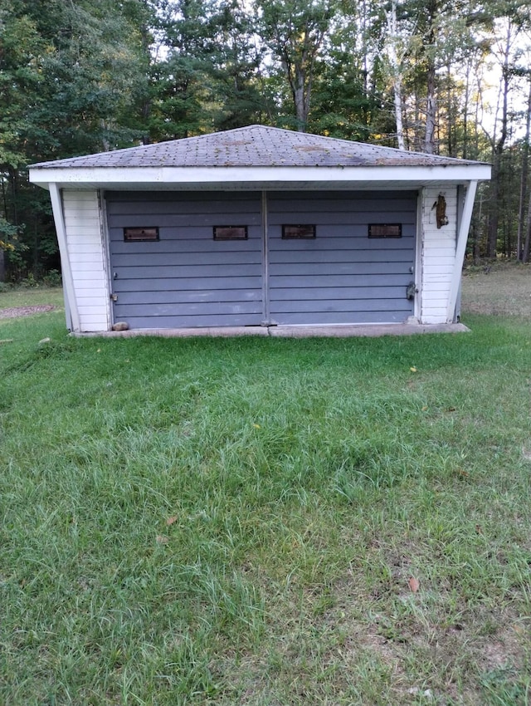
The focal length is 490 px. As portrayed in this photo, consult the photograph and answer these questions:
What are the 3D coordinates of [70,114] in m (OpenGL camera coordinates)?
(-6.76, 8.26, -16.80)

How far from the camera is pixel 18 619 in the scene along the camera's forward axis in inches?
66.4

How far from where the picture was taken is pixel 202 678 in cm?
144

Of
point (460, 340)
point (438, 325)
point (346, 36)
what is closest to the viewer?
point (460, 340)

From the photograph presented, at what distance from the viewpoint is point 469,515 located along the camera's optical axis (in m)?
2.15

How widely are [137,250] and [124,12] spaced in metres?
18.8

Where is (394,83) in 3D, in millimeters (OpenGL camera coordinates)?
(4311, 8997, -16219)

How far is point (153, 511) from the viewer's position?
7.50 feet

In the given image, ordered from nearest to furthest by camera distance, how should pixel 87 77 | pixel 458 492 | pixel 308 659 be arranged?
pixel 308 659 < pixel 458 492 < pixel 87 77

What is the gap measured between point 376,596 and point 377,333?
5.04 meters

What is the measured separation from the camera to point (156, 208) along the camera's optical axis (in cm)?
687

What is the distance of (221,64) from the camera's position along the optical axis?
20703mm

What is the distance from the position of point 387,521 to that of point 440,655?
0.68m

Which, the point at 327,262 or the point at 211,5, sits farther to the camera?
the point at 211,5

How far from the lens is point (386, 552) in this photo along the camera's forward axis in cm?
195

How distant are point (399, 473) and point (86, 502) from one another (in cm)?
158

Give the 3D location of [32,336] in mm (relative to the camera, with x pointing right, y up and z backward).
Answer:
(-3272, 227, -6824)

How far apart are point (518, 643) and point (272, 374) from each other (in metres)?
3.01

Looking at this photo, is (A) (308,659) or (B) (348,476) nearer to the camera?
(A) (308,659)

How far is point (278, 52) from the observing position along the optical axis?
68.4 ft

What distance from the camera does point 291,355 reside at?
5129mm

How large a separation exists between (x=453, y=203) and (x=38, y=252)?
16.7 metres

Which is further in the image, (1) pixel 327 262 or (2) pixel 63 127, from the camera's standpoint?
(2) pixel 63 127
